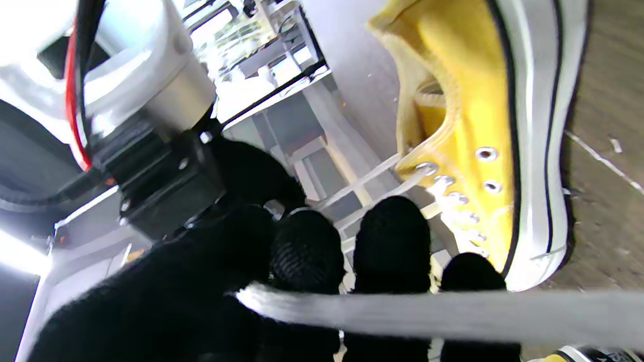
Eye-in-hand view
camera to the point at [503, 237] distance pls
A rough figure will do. Approximately 204mm.
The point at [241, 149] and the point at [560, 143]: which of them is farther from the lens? The point at [241, 149].
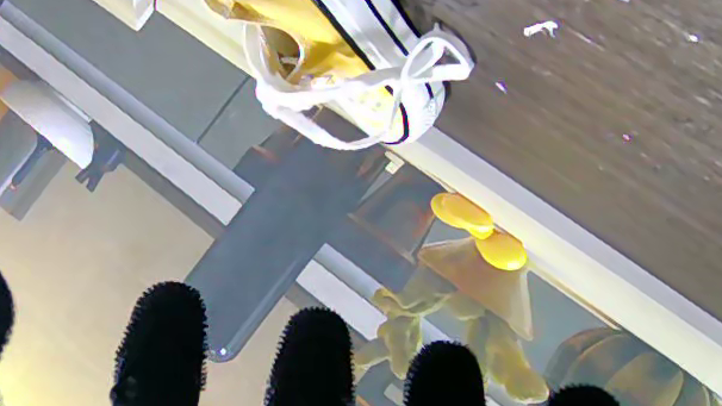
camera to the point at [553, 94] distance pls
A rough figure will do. Approximately 353mm.
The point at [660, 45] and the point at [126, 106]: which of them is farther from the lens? The point at [126, 106].
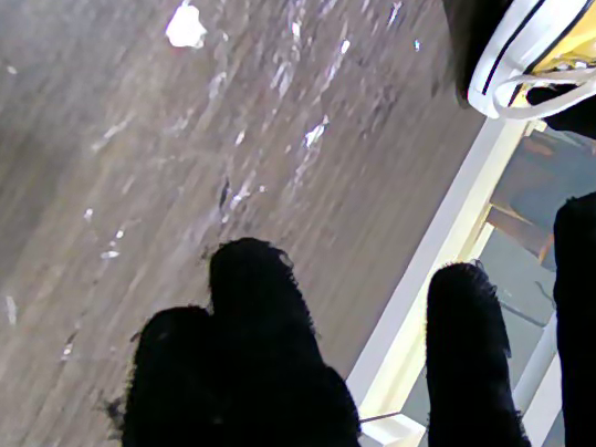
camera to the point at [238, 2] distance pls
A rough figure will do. Approximately 188mm.
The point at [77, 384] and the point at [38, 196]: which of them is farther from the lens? The point at [77, 384].
